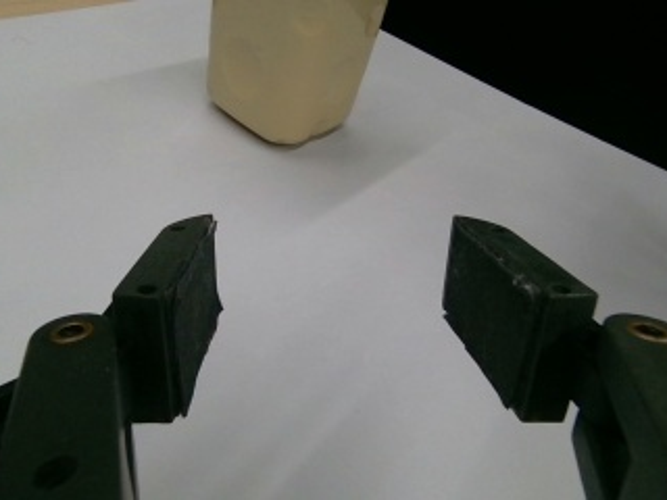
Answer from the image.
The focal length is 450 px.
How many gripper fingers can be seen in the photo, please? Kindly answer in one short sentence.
There are two gripper fingers in view.
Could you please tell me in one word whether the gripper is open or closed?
Open
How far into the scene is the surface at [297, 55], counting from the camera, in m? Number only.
0.243
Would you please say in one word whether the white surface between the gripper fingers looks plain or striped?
Plain
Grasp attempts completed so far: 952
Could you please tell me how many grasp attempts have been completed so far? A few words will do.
952 grasp attempts
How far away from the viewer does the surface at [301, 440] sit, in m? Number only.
0.163
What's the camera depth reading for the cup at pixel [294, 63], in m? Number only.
0.246
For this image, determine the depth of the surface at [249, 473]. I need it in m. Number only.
0.150
